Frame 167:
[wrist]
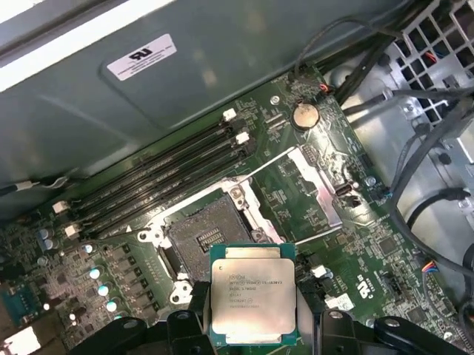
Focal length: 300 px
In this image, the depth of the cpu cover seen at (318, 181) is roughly 24 cm.
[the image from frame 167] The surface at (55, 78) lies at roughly 11 cm from the camera.
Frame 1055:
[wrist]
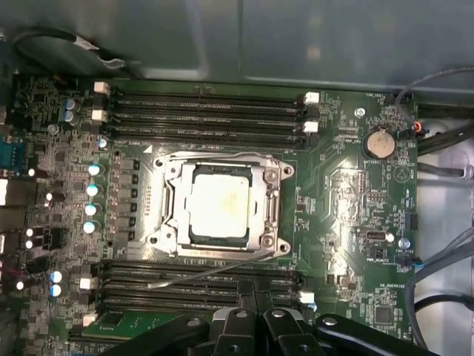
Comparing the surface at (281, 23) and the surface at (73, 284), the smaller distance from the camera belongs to the surface at (281, 23).
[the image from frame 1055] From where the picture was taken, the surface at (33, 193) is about 21 cm away.
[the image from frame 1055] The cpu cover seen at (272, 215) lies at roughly 21 cm from the camera.
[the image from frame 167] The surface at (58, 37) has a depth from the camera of 9 cm.
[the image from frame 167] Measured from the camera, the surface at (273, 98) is 24 cm away.
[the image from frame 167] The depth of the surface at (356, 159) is 24 cm.
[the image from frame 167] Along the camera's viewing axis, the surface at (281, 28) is 17 cm out.
